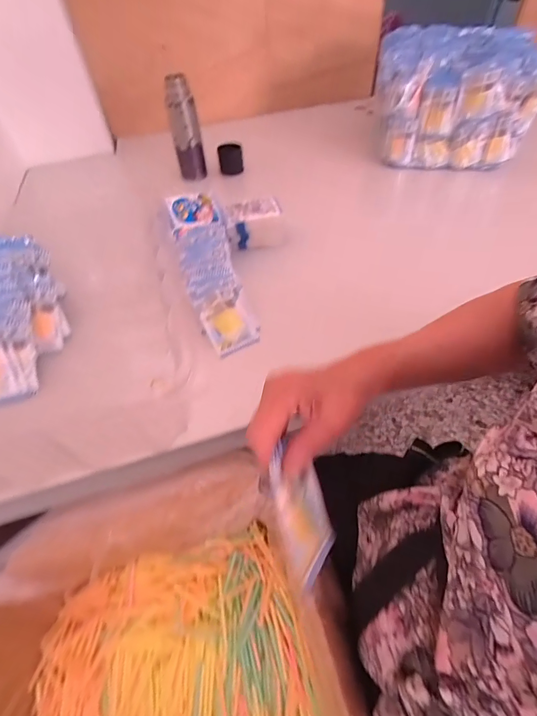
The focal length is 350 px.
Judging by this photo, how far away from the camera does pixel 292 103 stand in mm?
1364

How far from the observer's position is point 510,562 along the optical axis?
19.5 cm

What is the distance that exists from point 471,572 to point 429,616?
4.8 centimetres

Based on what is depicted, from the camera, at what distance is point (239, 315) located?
51.3 cm

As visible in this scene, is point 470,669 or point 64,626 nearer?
point 470,669

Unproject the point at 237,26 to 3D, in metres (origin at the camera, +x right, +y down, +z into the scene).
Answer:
(-0.097, -1.037, 1.101)

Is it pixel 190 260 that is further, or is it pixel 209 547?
pixel 190 260

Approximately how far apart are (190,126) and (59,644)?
934mm

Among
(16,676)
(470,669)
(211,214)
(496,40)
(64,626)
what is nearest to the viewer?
(470,669)

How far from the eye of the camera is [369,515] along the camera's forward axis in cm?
38.6

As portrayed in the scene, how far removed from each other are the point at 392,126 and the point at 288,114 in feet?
1.651

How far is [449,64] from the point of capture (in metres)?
0.748

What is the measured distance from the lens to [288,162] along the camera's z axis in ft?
3.865

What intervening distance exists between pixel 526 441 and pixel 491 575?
8.2 cm

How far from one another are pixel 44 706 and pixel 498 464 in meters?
0.449

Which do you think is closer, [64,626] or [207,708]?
[207,708]

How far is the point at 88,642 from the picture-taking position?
0.362 meters

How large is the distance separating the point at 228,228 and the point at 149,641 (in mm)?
578

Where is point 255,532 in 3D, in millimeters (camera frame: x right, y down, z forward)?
(-14, 191, 384)

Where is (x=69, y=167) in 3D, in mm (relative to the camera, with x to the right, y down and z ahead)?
(-579, -556, 1026)

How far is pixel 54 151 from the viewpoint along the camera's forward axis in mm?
1135

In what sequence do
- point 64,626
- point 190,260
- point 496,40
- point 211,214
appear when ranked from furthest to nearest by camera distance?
1. point 496,40
2. point 211,214
3. point 190,260
4. point 64,626

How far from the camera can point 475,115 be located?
74.2 cm
